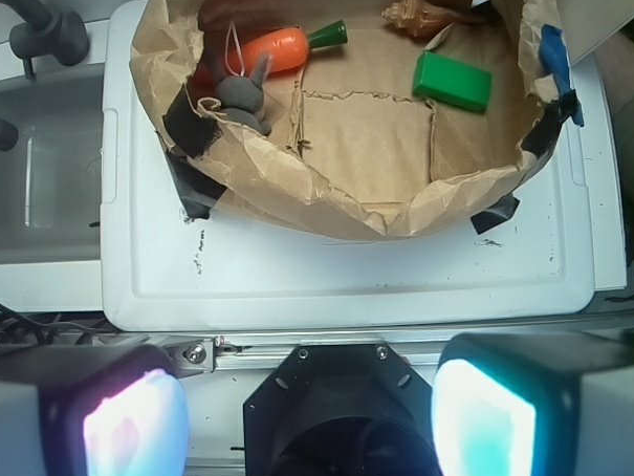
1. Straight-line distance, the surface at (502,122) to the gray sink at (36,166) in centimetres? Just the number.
49.9
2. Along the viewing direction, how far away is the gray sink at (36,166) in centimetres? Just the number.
38.0
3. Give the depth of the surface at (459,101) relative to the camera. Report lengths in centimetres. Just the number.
28.6
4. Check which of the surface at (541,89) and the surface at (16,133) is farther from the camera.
surface at (16,133)
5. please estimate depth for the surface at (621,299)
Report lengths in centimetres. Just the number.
30.0
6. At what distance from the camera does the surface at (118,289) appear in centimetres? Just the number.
28.9
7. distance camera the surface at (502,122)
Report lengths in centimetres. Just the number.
28.2
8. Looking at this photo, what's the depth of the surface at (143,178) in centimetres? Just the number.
29.8
